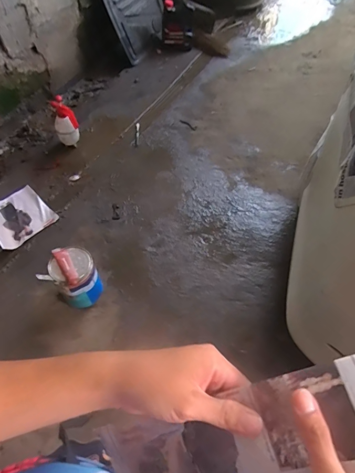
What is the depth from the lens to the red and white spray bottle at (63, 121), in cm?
178.8
